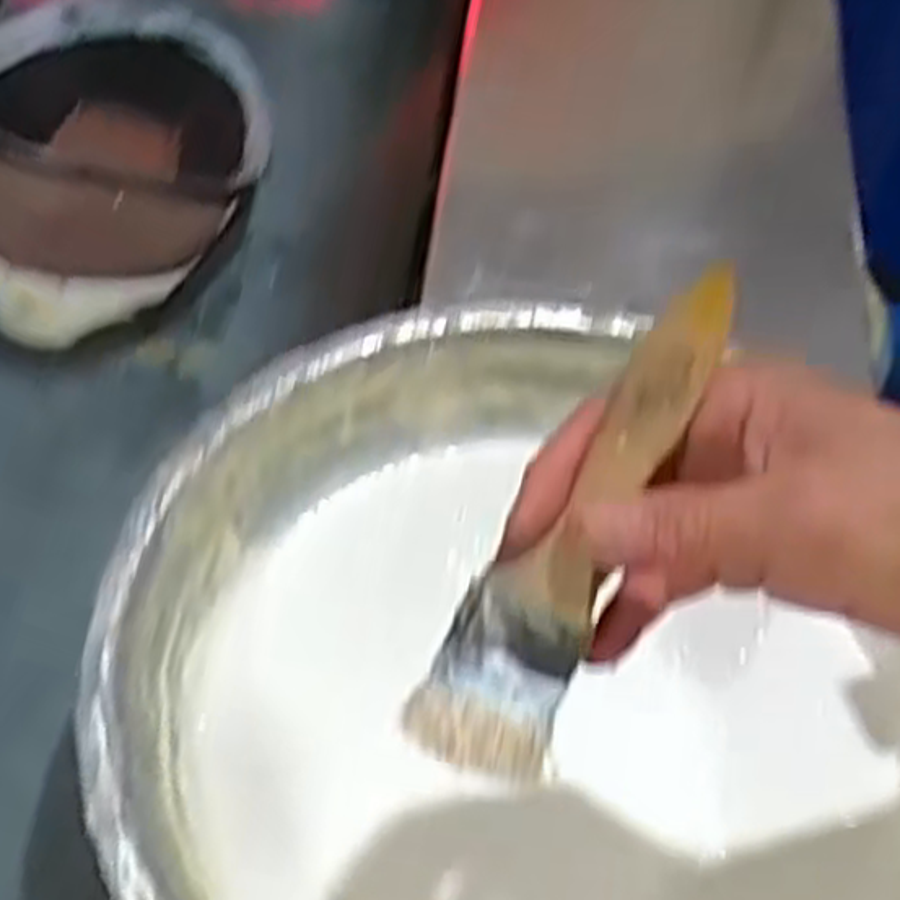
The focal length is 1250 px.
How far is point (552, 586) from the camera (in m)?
0.315
